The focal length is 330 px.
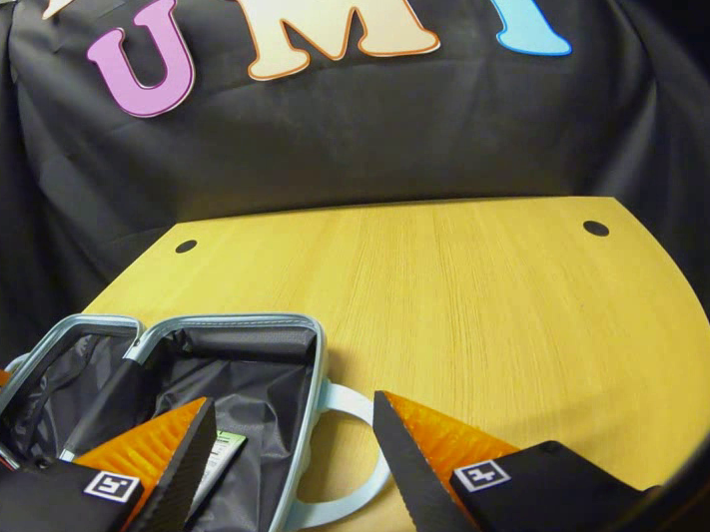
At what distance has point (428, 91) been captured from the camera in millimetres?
517

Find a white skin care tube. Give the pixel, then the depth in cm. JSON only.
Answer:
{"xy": [221, 452], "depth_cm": 24.3}

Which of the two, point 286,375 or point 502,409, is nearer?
point 502,409

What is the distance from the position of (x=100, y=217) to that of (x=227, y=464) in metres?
0.780

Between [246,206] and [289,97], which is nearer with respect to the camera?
[289,97]

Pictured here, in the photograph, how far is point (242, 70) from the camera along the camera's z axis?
473mm

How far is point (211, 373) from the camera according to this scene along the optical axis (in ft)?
1.122

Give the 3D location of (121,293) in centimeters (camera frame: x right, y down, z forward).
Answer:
(-48.2, 6.9, 53.3)

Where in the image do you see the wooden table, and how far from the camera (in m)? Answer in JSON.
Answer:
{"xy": [498, 317], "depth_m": 0.381}

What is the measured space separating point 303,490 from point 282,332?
19.1 centimetres

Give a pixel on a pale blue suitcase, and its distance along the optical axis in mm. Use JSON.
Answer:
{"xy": [229, 322], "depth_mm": 331}

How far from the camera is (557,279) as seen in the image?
0.419 metres

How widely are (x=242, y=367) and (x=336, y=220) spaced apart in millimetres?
394

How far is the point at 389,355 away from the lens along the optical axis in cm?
34.8

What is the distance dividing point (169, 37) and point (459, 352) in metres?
0.793

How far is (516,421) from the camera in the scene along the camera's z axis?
0.258 meters

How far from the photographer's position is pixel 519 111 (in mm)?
515

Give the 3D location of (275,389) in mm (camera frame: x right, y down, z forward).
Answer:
(-83, 158, 323)

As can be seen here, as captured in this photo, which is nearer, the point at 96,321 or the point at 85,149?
the point at 96,321

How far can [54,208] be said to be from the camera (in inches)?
22.21
